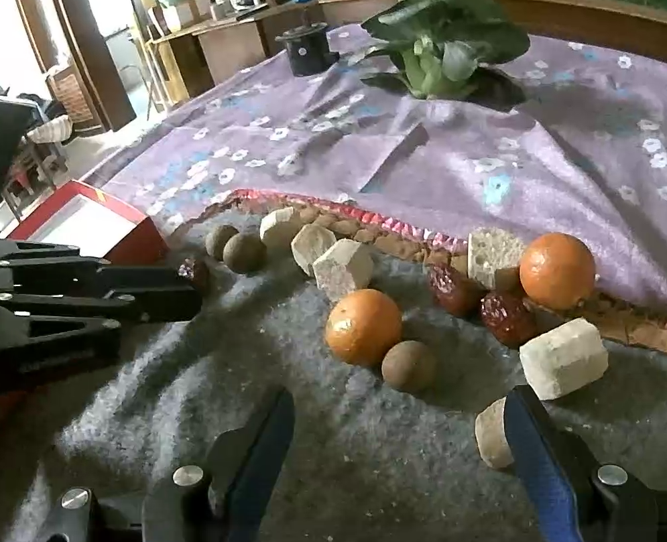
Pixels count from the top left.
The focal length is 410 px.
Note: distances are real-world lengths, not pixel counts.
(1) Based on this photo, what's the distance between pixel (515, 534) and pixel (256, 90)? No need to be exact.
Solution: 0.55 m
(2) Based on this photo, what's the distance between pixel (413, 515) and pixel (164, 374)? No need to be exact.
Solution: 0.15 m
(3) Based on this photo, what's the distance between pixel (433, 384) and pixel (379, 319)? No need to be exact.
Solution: 0.04 m
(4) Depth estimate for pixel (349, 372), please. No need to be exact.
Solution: 0.18 m
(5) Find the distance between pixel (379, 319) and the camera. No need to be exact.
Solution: 0.17 m
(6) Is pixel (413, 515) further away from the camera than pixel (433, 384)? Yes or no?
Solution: no
